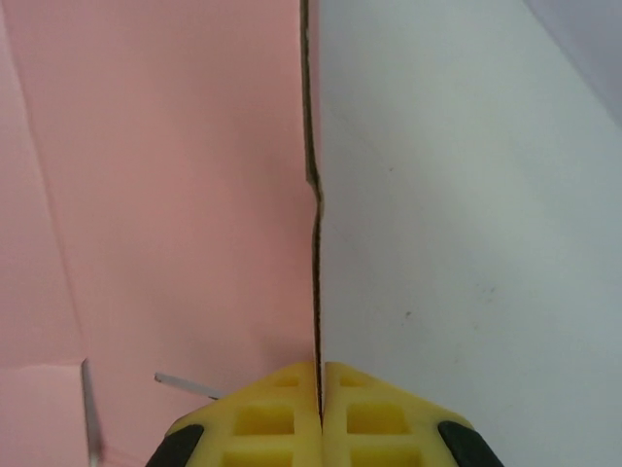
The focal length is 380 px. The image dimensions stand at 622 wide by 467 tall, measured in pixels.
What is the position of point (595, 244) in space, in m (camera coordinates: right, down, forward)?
(0.239, 0.010, 0.318)

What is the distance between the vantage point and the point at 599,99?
1.233 feet

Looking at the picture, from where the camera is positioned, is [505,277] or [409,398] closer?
[409,398]

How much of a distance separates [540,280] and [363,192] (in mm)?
157

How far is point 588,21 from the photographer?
1.184 feet

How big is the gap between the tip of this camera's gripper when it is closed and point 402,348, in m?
0.145

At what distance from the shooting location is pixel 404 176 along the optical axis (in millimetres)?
257

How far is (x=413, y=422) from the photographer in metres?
0.064

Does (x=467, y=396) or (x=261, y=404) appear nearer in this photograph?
(x=261, y=404)

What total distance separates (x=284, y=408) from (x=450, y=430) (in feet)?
0.097

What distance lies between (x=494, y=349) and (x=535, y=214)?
118 mm

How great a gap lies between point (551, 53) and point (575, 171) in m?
0.123

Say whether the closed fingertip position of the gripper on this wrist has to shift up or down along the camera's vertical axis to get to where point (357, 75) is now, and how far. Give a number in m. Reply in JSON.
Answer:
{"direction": "up", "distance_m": 0.145}

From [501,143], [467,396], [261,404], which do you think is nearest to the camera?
[261,404]

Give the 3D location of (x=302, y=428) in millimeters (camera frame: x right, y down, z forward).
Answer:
(-2, 33, 63)

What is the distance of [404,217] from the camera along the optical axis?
0.248 m

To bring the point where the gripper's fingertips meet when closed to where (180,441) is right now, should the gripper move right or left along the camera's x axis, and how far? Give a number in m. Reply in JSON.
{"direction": "left", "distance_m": 0.022}

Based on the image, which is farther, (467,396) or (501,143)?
(501,143)

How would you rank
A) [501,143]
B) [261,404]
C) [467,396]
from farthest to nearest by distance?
[501,143] → [467,396] → [261,404]

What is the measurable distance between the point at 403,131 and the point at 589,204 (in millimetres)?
194

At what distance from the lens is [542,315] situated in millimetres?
275

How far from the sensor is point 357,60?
0.266 m

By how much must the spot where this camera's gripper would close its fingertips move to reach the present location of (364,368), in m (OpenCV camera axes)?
(0.028, 0.040, 0.119)

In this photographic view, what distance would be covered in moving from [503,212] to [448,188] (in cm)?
5.3

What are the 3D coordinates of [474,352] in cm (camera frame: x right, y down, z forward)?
(10.4, 7.7, 24.4)

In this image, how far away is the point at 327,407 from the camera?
70mm

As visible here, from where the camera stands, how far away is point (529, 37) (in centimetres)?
35.5
